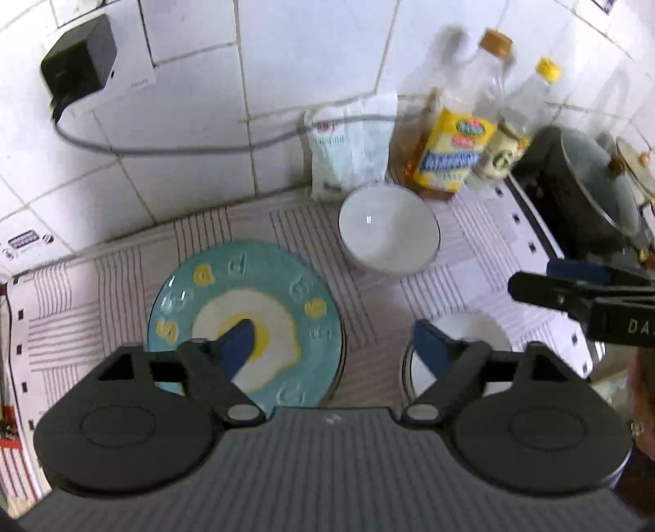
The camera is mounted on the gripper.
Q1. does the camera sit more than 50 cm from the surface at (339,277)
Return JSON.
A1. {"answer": false}

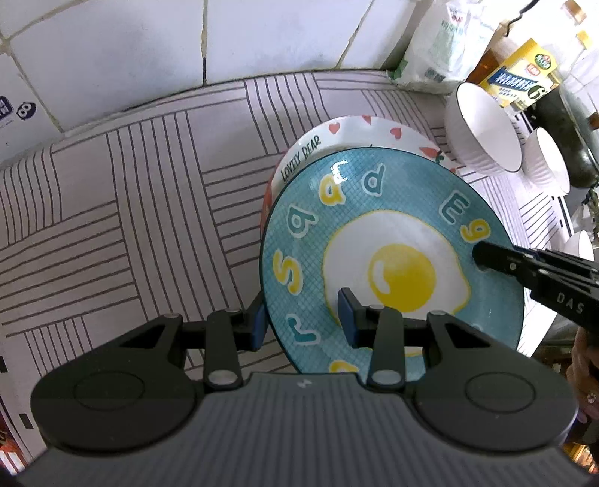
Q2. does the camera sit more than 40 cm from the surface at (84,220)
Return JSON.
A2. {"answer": false}

